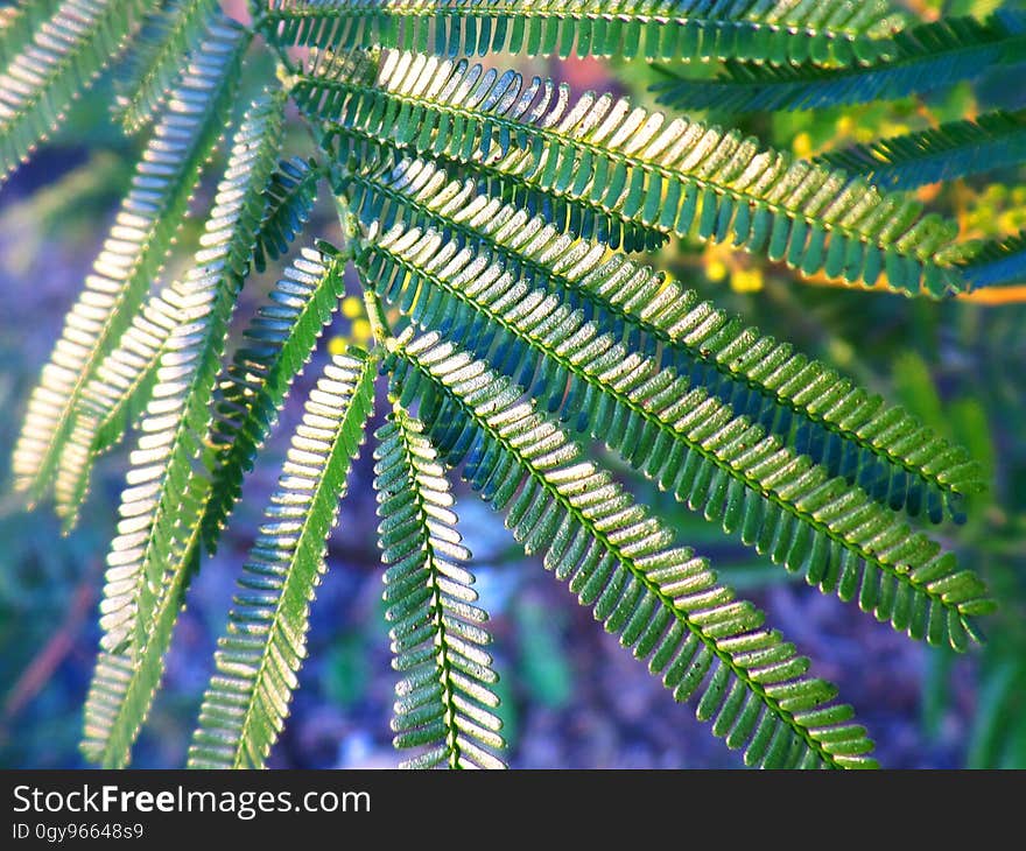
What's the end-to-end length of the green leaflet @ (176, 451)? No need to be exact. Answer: 0.05 meters.
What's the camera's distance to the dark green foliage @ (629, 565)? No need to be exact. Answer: 0.08 meters.
